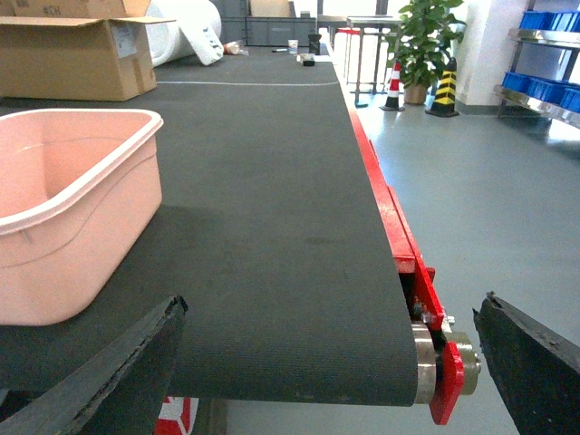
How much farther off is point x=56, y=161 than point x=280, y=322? 7.1 inches
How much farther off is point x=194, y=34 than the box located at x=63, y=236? 61.7 inches
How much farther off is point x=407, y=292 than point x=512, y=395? 15.9 inches
